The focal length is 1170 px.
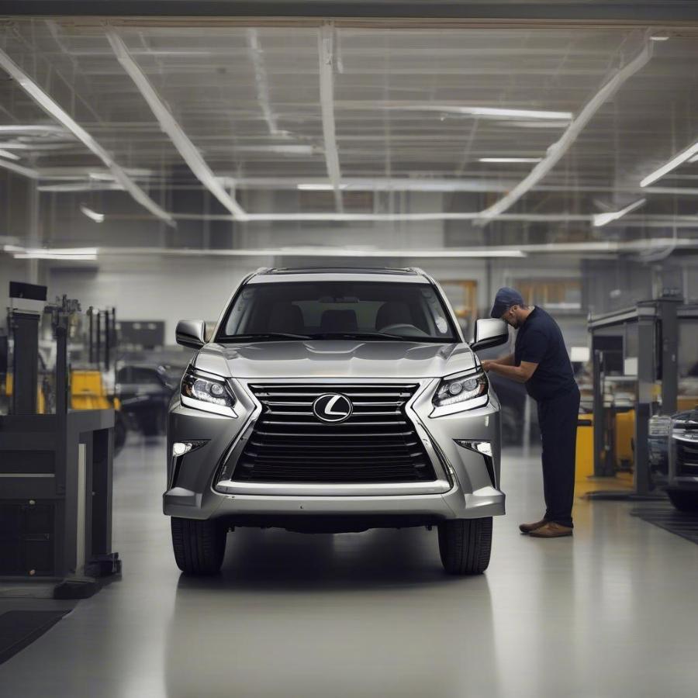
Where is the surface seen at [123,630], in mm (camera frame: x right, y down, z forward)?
(-969, 1210, 5051)

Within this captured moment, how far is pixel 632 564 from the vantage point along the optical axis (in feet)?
23.2

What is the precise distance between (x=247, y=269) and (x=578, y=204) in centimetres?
561

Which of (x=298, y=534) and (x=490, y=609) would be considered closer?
(x=490, y=609)

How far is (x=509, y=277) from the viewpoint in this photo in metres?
19.3

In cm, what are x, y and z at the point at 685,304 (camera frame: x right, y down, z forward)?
(328, -43, 1144)

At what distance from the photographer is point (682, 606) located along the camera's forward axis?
566 cm

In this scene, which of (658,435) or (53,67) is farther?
(53,67)

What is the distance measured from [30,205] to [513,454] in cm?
869

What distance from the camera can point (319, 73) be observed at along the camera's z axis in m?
13.9

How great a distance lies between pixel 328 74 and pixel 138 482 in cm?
531

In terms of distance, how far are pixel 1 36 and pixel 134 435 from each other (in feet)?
30.8

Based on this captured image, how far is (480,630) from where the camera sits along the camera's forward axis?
5.06 m

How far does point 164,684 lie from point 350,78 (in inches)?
432

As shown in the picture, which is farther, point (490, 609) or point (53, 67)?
point (53, 67)

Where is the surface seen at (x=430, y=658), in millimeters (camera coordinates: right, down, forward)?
(312, 1192, 4516)

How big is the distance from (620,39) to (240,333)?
724 cm

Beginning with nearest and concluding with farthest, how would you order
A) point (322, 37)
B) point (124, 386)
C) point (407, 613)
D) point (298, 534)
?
point (407, 613) < point (298, 534) < point (322, 37) < point (124, 386)

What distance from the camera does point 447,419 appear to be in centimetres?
579

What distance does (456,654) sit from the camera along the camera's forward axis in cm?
460

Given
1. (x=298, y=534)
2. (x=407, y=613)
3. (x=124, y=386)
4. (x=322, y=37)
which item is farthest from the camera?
(x=124, y=386)

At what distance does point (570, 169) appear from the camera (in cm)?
1902

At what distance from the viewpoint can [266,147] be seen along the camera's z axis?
711 inches
